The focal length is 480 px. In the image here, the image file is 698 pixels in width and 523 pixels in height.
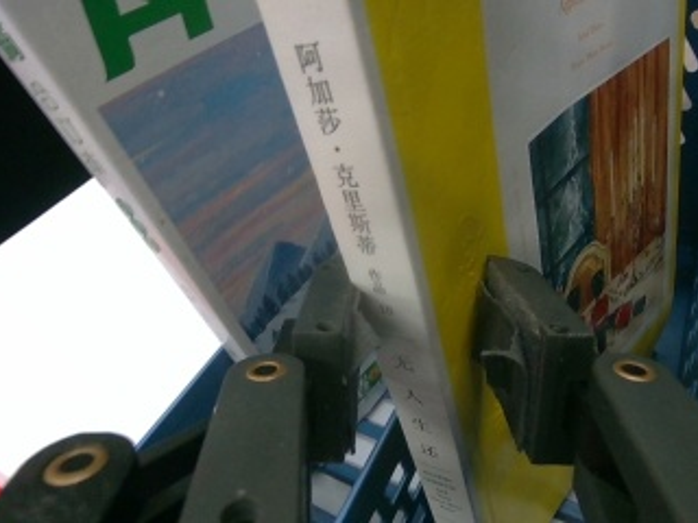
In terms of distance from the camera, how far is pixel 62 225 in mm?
546

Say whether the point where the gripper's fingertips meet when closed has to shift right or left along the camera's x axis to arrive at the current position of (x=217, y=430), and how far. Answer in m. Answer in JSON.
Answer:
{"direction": "left", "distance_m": 0.032}

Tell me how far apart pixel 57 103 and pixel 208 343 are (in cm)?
23.3

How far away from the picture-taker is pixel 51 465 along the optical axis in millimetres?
57

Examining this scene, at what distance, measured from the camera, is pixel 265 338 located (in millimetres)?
190

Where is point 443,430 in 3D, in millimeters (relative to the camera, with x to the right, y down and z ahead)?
(20, 35, 98)

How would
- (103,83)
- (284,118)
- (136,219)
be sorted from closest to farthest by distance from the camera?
(103,83) → (136,219) → (284,118)

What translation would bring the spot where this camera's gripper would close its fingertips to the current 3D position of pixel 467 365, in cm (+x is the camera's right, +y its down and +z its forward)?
(0.8, 1.4, -1.7)

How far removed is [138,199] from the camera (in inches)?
5.57

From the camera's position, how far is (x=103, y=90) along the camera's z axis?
12.8cm

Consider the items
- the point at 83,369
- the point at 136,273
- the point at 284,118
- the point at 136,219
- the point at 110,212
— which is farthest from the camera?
the point at 110,212

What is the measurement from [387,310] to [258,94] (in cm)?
10.5

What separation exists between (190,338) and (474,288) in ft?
0.956

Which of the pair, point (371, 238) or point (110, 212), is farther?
point (110, 212)

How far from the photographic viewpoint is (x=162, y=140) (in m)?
0.142

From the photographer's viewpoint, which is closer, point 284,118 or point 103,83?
point 103,83

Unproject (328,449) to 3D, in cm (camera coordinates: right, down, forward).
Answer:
(-0.3, 3.0, 7.5)

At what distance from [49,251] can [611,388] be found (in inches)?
22.18

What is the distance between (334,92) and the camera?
0.068 m

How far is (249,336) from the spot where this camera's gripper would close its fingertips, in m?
0.093

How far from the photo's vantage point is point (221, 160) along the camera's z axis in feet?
0.517

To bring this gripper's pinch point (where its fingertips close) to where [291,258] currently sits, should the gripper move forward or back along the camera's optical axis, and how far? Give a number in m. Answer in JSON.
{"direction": "forward", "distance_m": 0.077}

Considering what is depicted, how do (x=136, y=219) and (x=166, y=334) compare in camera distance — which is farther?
(x=166, y=334)

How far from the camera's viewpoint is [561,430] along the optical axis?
0.073 meters

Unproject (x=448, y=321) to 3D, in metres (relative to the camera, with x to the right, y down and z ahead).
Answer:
(0.018, 0.011, 0.086)

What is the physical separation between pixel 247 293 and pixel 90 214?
44.7 centimetres
